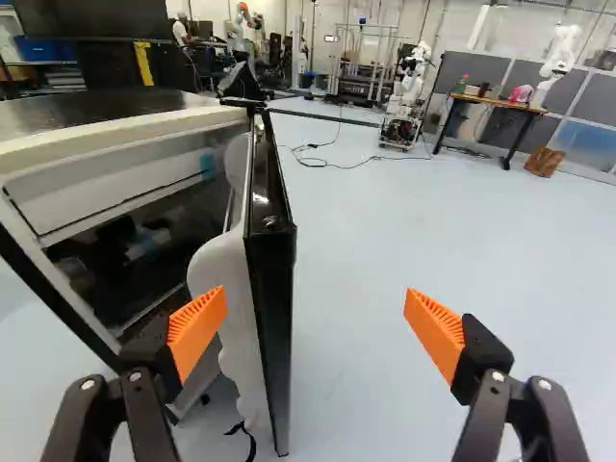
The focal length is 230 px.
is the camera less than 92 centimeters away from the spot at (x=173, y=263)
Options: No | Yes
Yes
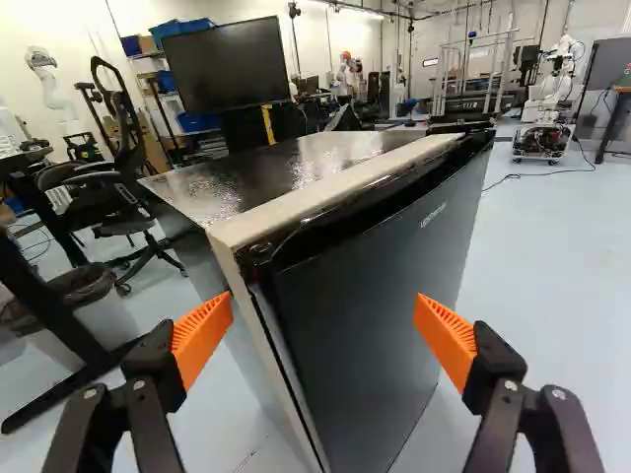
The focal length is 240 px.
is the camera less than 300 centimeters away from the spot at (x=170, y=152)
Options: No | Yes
No
